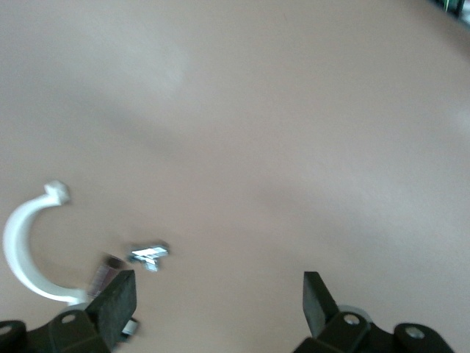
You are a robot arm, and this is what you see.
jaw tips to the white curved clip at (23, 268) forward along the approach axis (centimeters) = 26.3
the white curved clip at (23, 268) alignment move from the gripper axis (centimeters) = left 32.0, down 9.8
